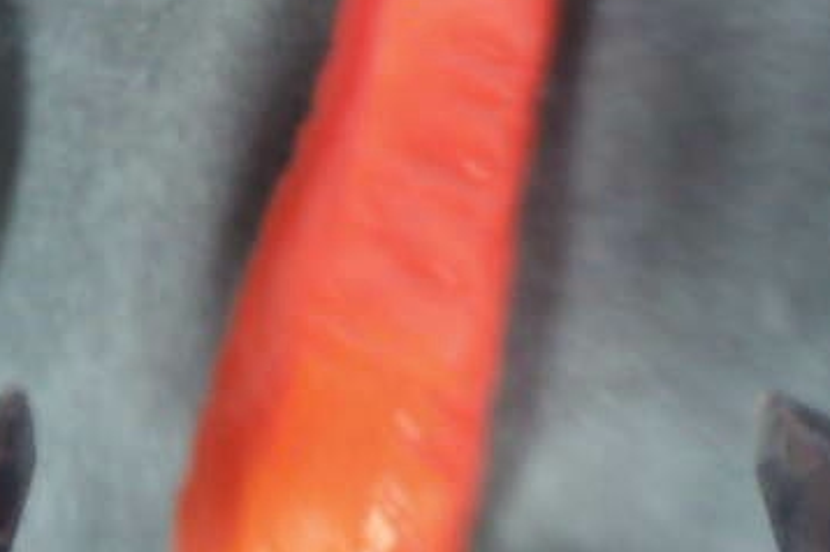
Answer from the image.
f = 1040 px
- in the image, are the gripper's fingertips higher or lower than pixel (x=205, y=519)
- Higher.
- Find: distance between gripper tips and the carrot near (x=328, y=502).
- 14 mm.
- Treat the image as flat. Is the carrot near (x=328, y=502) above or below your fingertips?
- Below.
